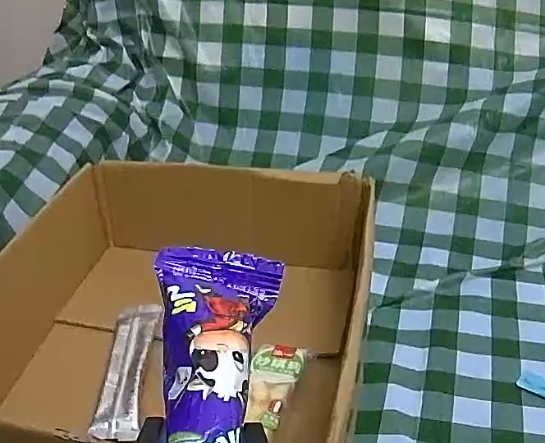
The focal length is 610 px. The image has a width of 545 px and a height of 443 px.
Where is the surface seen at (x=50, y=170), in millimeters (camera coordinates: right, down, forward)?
(-232, -57, 618)

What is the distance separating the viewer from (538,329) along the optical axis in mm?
549

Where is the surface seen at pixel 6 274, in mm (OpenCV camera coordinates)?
(-213, 40, 459)

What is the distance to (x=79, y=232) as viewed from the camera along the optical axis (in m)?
0.579

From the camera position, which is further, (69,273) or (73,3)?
(73,3)

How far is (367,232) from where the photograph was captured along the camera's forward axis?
0.476 m

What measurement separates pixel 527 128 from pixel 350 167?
0.737 ft

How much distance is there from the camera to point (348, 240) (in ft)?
1.914

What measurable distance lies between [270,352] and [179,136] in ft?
1.435

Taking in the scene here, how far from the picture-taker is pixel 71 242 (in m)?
0.564

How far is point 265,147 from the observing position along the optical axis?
2.678 feet

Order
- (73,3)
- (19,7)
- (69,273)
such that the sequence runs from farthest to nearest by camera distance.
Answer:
1. (19,7)
2. (73,3)
3. (69,273)

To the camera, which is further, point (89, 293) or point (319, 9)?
point (319, 9)

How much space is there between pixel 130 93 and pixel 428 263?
1.458ft

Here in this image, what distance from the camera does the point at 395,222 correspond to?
0.705 metres

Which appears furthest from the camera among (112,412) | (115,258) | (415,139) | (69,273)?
(415,139)

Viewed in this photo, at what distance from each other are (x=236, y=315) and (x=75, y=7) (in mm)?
903

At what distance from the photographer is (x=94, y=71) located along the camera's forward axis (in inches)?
30.88

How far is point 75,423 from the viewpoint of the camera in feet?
1.413

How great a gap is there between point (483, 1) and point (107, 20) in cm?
52.1

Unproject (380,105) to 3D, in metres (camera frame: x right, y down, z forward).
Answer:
(0.140, -0.151, 0.780)

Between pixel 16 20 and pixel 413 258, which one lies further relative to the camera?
pixel 16 20

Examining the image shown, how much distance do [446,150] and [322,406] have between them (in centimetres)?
37.6
